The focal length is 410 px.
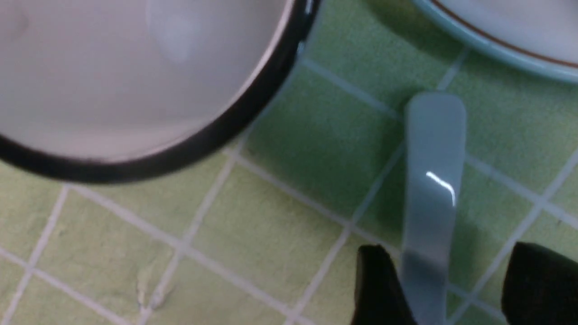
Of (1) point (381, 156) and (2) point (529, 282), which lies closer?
(2) point (529, 282)

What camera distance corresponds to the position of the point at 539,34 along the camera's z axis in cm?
11.4

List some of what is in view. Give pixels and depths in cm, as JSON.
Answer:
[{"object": "spoon handle", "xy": [433, 180], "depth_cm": 13.5}]

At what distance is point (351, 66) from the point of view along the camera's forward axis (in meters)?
0.137

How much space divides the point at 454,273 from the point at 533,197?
1.44 inches

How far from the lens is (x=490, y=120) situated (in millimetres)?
135

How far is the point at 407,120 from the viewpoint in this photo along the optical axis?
0.439 feet

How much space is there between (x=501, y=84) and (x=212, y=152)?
0.345 ft

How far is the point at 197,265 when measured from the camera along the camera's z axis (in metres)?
0.155

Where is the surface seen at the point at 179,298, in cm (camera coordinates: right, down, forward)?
(-4.5, 4.9, 15.8)

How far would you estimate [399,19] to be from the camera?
0.435ft

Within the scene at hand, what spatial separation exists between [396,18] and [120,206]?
118mm

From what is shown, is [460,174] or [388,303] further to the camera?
[460,174]

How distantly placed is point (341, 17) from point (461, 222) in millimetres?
80

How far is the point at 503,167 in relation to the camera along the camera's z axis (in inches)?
5.38

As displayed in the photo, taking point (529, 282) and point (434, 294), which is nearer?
point (529, 282)

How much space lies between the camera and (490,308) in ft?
0.476

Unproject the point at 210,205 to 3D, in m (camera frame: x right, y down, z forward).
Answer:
(-0.032, 0.013, 0.150)
